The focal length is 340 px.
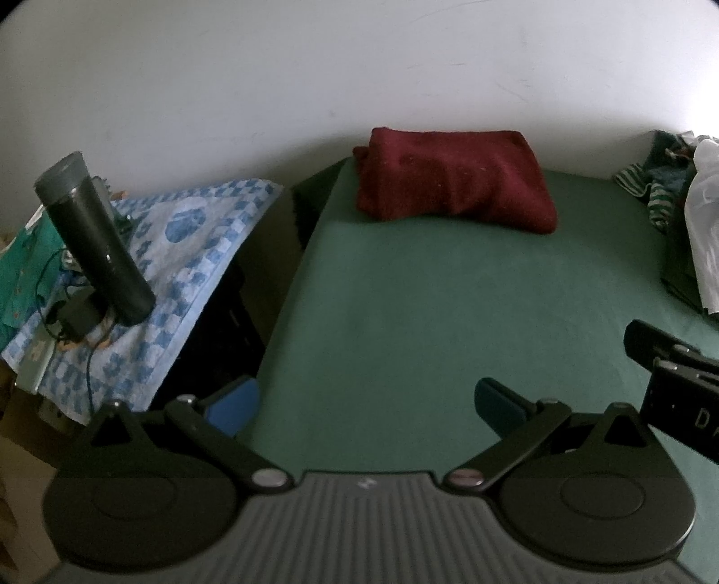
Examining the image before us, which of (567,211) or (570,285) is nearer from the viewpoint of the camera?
(570,285)

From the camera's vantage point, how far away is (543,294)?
29.5cm

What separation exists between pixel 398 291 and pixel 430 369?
0.282 feet

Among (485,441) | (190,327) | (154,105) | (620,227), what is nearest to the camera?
(485,441)

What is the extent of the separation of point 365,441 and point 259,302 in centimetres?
64.7

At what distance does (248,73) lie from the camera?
42.8cm

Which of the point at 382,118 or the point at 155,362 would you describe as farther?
the point at 382,118

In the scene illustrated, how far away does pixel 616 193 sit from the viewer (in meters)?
0.444

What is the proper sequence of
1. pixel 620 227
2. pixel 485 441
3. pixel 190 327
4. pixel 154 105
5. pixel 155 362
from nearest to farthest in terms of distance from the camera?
pixel 485 441
pixel 155 362
pixel 190 327
pixel 620 227
pixel 154 105

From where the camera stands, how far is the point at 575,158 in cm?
46.9

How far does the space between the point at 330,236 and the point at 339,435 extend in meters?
0.225

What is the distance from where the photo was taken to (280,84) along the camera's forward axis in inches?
17.43

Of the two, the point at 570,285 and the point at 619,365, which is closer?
the point at 619,365

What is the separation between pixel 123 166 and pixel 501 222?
0.769 meters

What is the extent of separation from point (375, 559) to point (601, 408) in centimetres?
25.9

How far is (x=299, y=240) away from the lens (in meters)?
0.666

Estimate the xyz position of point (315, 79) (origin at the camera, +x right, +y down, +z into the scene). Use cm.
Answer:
(-8.7, -34.1, 43.6)

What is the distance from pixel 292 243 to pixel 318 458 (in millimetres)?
539

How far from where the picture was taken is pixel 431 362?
25.2cm

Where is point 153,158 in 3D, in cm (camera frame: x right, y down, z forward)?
(-45.7, -29.0, 54.5)

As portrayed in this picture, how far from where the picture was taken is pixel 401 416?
8.77 inches

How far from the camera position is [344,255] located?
34.3 cm

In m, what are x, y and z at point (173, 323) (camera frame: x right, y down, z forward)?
(-0.212, 0.030, 0.311)
